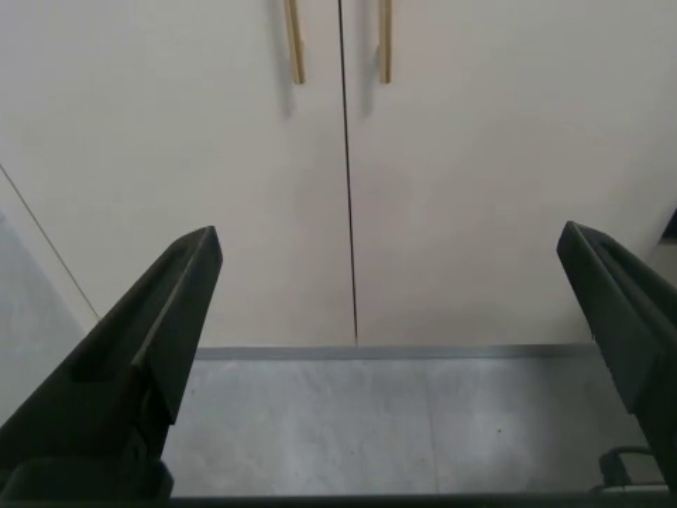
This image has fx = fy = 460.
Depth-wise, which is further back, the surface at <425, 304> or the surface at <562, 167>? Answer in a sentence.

Between the surface at <425, 304> and the surface at <562, 167>, the greater distance from the camera belongs to the surface at <425, 304>.

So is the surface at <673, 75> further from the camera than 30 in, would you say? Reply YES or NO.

NO.

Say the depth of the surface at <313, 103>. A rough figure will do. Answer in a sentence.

The picture puts the surface at <313, 103> at a depth of 18 in.

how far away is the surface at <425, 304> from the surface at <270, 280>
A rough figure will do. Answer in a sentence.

As the crow flies, the surface at <270, 280> to the surface at <425, 304> is 9 in.

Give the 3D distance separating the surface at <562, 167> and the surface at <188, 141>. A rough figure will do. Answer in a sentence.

Taking depth into account, the surface at <562, 167> and the surface at <188, 141> are 16 in apart.

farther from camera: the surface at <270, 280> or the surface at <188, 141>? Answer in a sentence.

Of the surface at <270, 280> and the surface at <188, 141>, the one sitting further away is the surface at <270, 280>.

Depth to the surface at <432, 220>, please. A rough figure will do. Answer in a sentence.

Seen from the camera, the surface at <432, 220> lies at a depth of 22 in.

